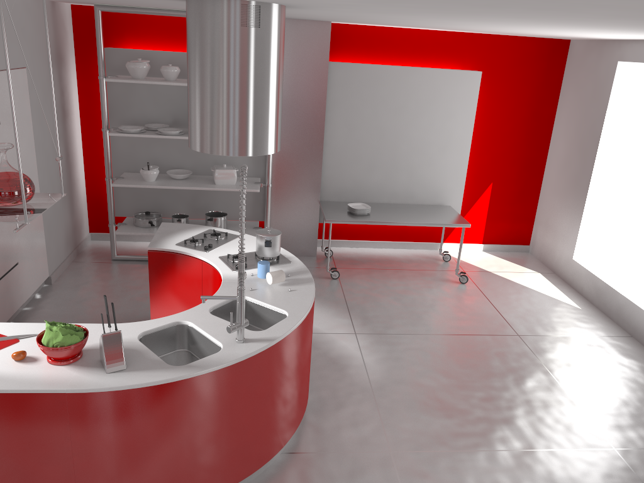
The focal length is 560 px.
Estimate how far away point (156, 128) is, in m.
5.803
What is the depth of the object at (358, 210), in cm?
605.1
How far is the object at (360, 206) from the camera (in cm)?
604.1
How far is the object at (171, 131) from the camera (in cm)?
560.4
